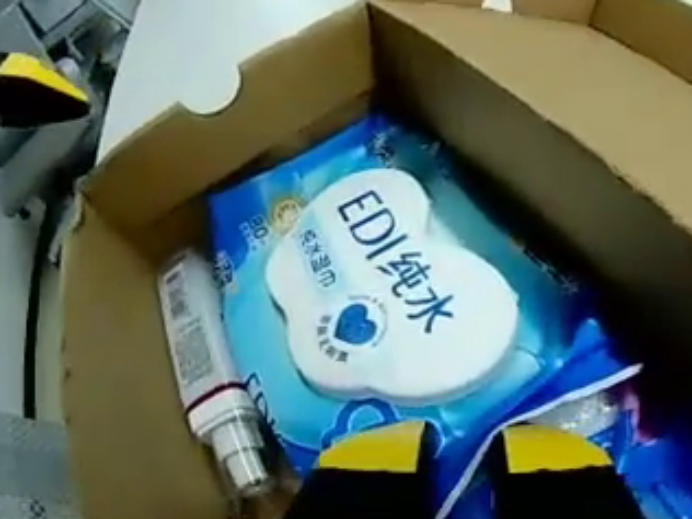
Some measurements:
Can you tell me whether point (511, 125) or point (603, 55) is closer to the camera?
point (511, 125)
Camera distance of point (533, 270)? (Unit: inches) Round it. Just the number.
5
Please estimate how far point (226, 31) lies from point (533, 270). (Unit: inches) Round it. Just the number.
18
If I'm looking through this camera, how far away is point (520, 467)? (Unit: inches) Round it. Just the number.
3
